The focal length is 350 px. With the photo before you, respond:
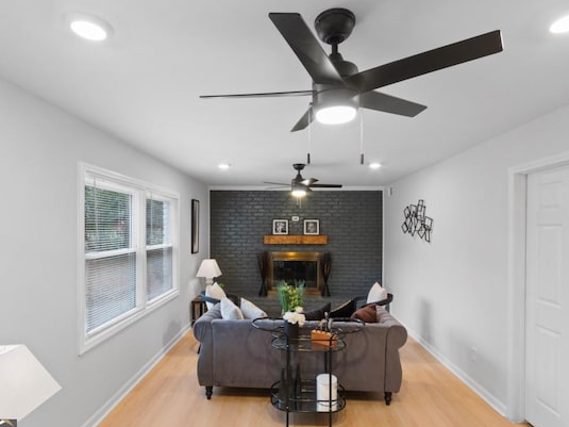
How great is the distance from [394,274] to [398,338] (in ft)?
10.4

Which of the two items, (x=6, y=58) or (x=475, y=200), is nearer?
(x=6, y=58)

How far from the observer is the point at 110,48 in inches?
62.9

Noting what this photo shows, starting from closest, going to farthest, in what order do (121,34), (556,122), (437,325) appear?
(121,34)
(556,122)
(437,325)

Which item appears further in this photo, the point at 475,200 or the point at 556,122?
the point at 475,200

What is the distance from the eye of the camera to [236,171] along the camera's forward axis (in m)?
5.12

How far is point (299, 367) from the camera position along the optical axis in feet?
10.6

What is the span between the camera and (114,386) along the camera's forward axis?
10.4ft

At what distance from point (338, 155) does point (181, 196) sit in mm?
2475

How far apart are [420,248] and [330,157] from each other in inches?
80.2

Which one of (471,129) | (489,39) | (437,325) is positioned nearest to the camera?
(489,39)

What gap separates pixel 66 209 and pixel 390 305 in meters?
5.43

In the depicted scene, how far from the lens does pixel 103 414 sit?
2.96 metres

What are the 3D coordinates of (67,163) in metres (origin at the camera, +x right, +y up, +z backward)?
(-1.57, 0.36, -2.56)

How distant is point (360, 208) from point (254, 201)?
81.9 inches

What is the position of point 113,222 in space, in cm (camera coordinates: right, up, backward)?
(-163, -8, -337)

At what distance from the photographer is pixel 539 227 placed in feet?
9.04

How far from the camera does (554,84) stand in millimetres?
1994

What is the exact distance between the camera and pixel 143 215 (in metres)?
3.88

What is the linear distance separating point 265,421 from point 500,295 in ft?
7.57

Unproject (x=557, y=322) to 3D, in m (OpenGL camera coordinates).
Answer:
(2.03, -0.80, -2.57)

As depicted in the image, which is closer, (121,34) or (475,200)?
(121,34)

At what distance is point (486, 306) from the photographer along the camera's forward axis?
328 centimetres
